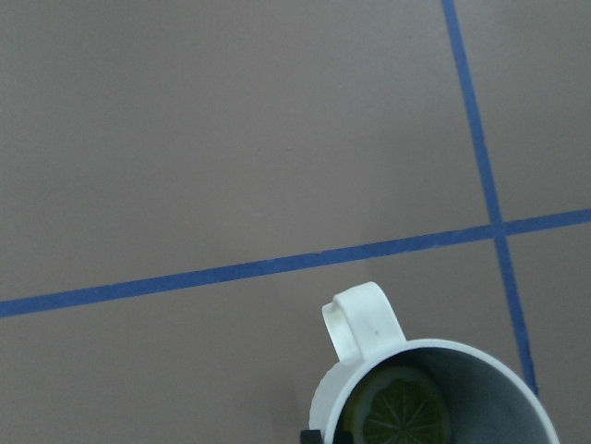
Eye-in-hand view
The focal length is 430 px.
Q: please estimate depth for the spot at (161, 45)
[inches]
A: 12.1 in.
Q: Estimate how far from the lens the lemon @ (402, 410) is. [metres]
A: 0.202 m.
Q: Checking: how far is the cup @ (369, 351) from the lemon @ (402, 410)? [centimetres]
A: 5.0 cm.
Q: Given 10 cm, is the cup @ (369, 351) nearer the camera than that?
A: No.
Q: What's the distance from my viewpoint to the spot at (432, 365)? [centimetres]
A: 20.4 cm.
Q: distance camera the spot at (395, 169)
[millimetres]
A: 311 mm.
